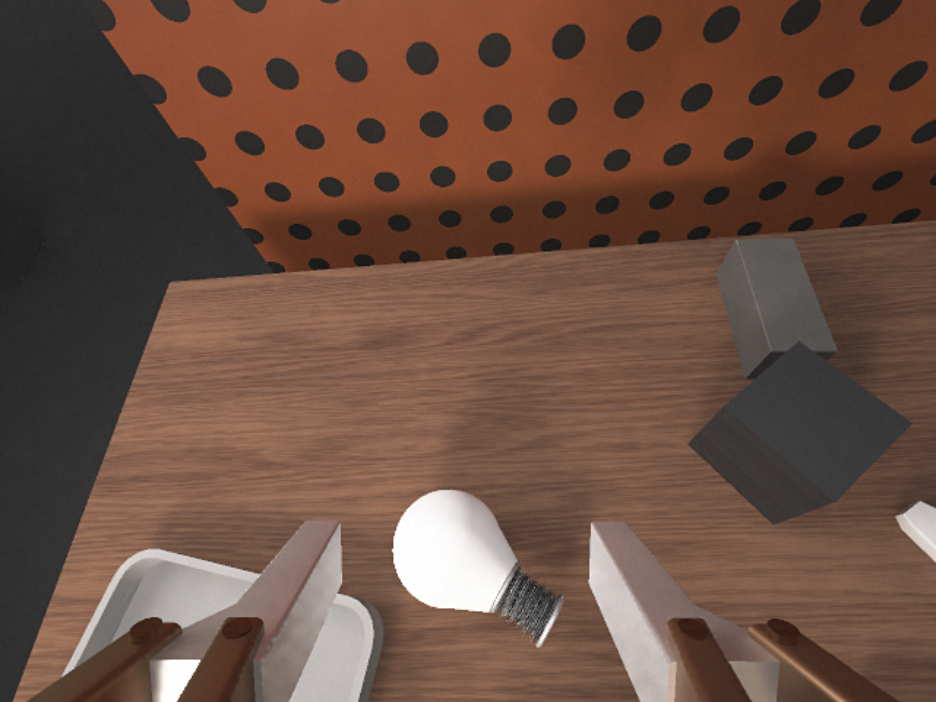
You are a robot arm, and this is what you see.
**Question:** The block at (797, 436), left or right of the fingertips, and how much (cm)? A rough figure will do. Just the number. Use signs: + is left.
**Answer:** -15

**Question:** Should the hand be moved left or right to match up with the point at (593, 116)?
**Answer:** right

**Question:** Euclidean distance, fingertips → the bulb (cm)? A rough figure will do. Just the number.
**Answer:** 9

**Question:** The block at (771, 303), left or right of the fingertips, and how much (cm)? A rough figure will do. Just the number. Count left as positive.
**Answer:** -18

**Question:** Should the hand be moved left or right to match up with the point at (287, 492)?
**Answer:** left

